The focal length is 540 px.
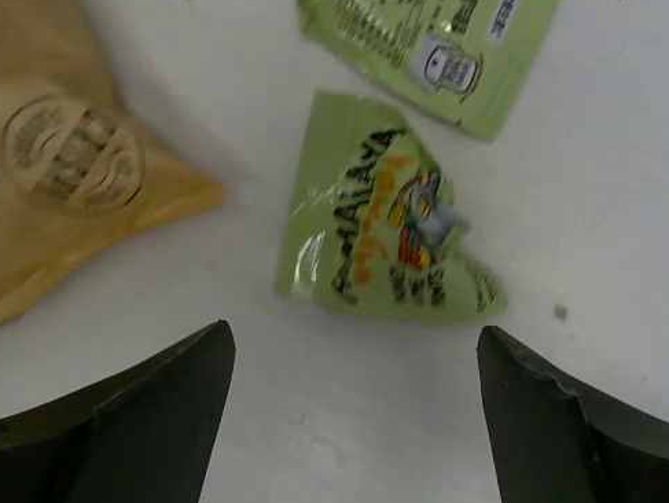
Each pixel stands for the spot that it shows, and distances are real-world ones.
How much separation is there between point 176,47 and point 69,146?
0.242 ft

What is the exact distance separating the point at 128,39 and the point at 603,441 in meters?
0.245

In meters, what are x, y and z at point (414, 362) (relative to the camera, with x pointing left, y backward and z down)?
(-0.034, -0.223, 0.047)

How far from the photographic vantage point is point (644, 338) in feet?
0.680

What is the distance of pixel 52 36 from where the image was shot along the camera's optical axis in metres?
0.204

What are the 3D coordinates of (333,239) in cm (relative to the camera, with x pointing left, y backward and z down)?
(0.0, -21.9, -0.4)

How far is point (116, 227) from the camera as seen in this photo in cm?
20.6

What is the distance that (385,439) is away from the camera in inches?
8.84

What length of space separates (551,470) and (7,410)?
0.253 meters

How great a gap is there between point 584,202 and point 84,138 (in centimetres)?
18.9

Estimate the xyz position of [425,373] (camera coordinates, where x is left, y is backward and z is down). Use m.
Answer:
(-0.038, -0.222, 0.051)

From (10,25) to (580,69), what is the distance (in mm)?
210

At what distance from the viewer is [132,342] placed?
0.798 ft

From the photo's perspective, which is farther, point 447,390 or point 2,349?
point 2,349

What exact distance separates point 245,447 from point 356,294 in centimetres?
8.6

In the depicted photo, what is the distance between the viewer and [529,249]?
0.215m

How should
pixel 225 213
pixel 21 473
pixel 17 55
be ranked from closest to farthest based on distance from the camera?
pixel 21 473 < pixel 17 55 < pixel 225 213

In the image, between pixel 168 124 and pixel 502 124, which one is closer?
pixel 502 124

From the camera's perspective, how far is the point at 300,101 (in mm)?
231

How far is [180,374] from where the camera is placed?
112 millimetres

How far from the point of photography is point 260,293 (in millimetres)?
234

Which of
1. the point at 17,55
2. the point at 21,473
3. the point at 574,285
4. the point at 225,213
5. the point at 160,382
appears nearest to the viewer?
the point at 21,473

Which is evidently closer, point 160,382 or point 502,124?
point 160,382
